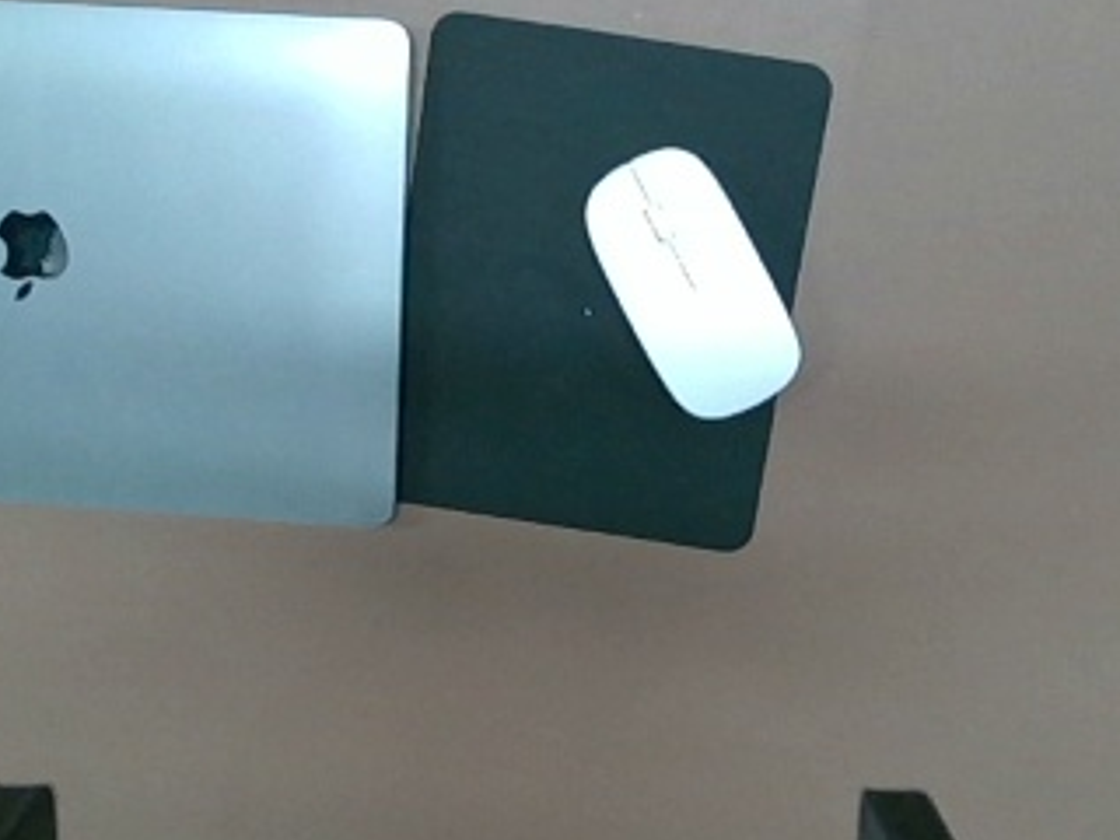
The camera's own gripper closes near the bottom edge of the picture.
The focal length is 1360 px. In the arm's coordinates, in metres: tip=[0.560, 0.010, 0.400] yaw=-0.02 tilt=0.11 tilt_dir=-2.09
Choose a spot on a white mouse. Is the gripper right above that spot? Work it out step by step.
White mouse: at (687, 274)
Going straight down, the gripper lands at: (574, 275)
Gap right in the image ≈ 0.045 m
Gap up in the image ≈ 0.005 m
Image right, in the arm's axes = (cos(yaw), sin(yaw)) = (cos(-0.02), sin(-0.02)) = (1.000, -0.020)
Image up, in the arm's axes = (-sin(yaw), cos(yaw)) = (0.020, 1.000)
Move = gap right * image right + gap up * image up = 0.045 * (1.000, -0.020) + 0.005 * (0.020, 1.000) = (0.045, 0.004) m
Goal = tip + move = (0.560, 0.010) + (0.045, 0.004) = (0.605, 0.014) m
Length of the move = sqrt(0.045^2 + 0.004^2) = 0.045 m
Lined up (within 0.02 m)? 0.045 >= 0.02, so no
